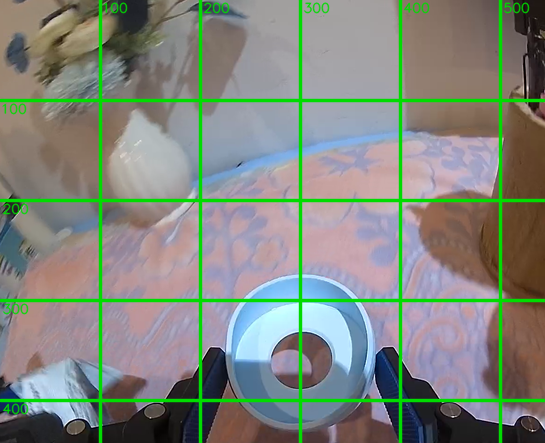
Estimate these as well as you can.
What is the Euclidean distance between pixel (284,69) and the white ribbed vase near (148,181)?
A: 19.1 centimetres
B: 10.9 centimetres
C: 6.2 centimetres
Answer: A: 19.1 centimetres
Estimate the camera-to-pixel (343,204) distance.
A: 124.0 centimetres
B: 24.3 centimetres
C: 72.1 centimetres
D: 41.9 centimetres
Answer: B: 24.3 centimetres
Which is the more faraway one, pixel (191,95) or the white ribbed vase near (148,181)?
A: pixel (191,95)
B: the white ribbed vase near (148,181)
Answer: A: pixel (191,95)
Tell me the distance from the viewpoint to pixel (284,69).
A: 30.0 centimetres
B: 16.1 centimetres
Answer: A: 30.0 centimetres
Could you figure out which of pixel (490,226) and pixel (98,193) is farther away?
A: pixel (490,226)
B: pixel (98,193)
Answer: B: pixel (98,193)
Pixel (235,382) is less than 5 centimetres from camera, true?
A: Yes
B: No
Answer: B: No
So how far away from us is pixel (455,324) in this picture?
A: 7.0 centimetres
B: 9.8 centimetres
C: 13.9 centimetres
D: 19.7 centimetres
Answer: C: 13.9 centimetres
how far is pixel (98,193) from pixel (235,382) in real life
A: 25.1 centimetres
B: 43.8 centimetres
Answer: B: 43.8 centimetres
